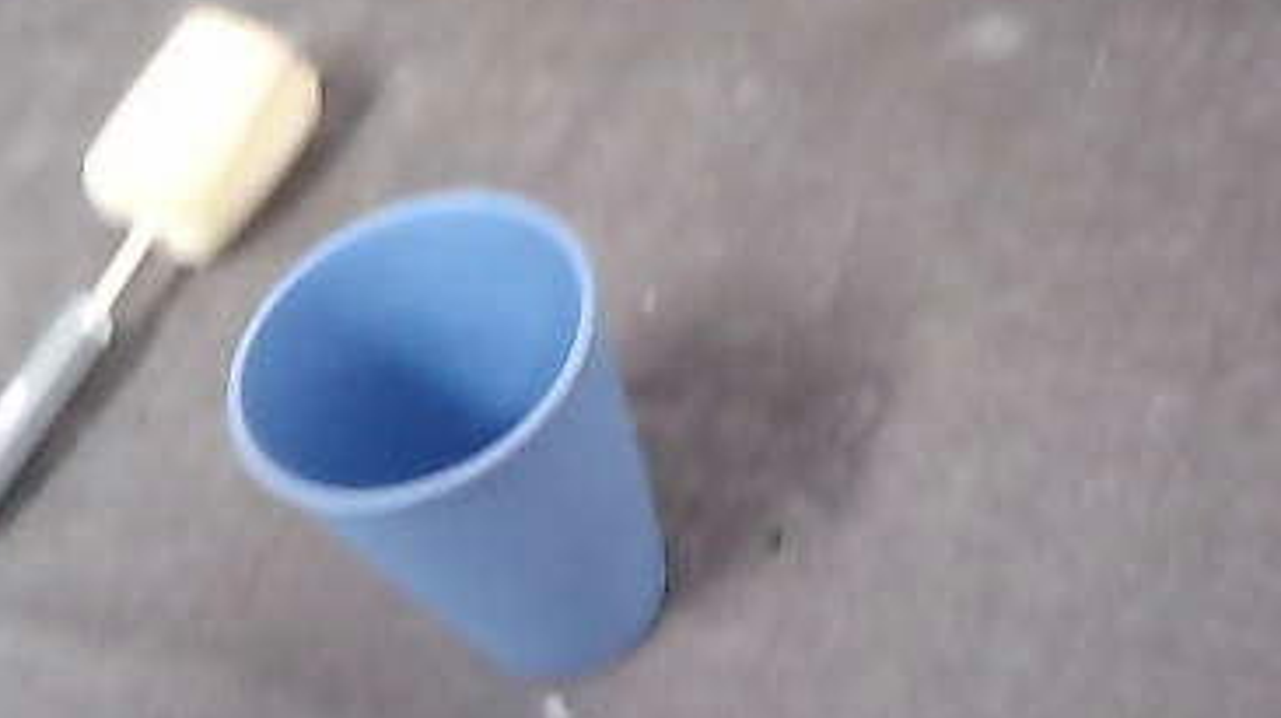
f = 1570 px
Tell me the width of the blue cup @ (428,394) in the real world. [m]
Width-wise, the blue cup @ (428,394) comes in at 0.076m.

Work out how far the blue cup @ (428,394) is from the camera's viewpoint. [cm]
From the viewpoint of this photo, the blue cup @ (428,394) is 38.9cm away.

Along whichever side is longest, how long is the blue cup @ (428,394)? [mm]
Based on the photo, the length of the blue cup @ (428,394) is estimated at 113mm.

